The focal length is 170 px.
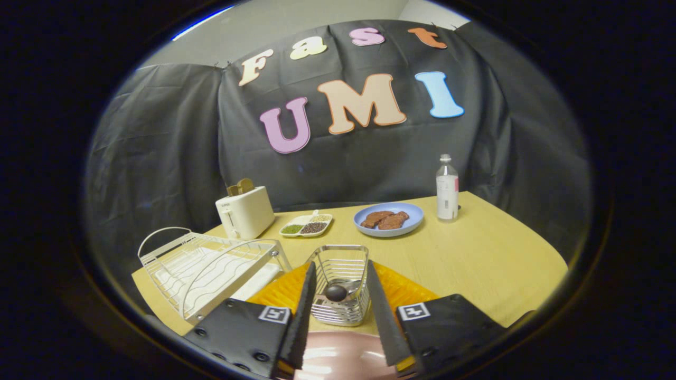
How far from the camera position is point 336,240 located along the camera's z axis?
45.0 centimetres

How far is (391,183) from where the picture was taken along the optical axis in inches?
30.42

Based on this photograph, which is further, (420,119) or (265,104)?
(265,104)

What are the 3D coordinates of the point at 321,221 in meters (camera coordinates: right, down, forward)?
(-0.062, 0.092, 0.560)

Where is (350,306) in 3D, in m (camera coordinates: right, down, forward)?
(0.012, 0.147, 0.162)

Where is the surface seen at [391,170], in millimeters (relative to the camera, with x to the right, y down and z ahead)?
(228, -140, 758)

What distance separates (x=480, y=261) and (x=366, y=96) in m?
0.829

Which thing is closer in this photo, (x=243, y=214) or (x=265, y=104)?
(x=243, y=214)

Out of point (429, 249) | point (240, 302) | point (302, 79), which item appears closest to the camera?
point (240, 302)

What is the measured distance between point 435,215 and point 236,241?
1.739 ft

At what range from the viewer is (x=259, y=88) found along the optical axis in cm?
75.2

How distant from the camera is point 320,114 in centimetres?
74.7

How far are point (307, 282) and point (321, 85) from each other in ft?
3.049

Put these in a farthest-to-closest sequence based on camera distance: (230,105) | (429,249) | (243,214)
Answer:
(230,105) > (243,214) > (429,249)

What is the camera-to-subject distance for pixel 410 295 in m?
0.083

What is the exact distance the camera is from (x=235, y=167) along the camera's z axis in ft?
3.034

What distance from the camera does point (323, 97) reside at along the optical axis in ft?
2.347

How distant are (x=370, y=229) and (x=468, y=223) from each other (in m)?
0.267

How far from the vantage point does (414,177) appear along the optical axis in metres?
0.730

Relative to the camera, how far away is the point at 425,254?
12.10 inches

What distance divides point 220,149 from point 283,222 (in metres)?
0.783

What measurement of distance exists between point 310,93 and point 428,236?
0.876 meters

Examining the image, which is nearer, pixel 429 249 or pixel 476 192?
pixel 429 249
